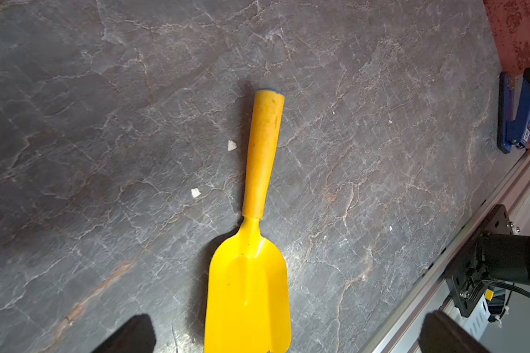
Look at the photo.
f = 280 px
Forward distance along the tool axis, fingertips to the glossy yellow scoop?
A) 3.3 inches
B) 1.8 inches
A
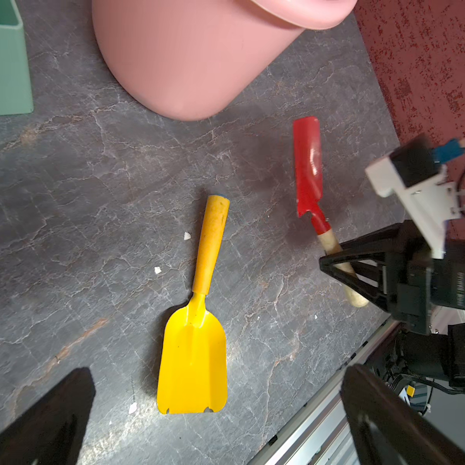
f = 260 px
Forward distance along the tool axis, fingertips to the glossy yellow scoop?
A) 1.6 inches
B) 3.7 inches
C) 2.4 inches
B
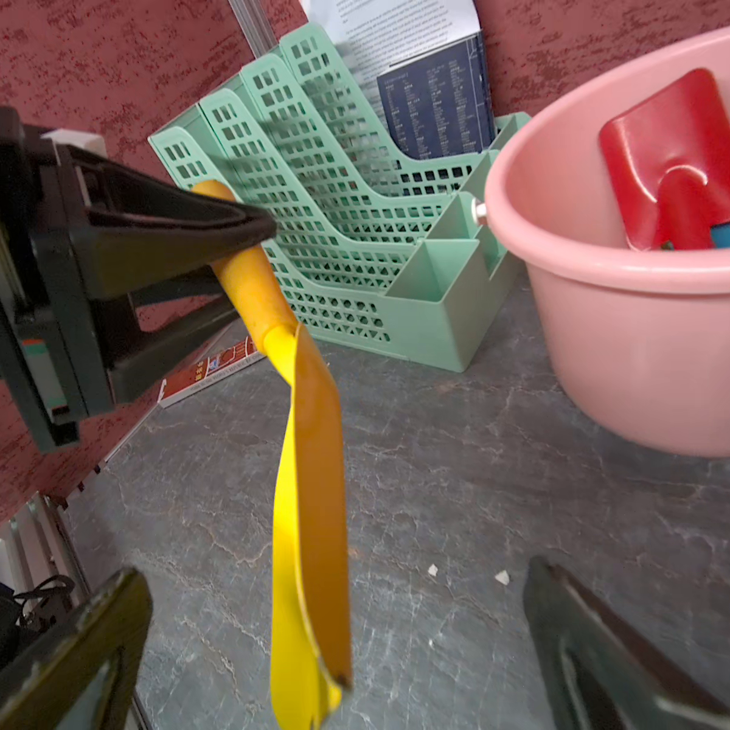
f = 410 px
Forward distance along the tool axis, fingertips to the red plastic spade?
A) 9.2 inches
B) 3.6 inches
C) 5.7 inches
A
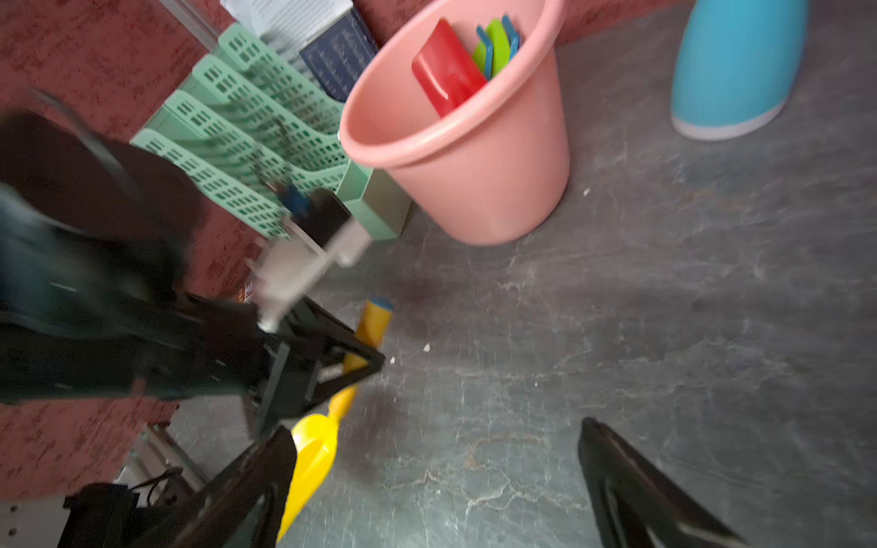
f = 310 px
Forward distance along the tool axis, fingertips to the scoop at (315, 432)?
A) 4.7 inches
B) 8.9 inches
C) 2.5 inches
A
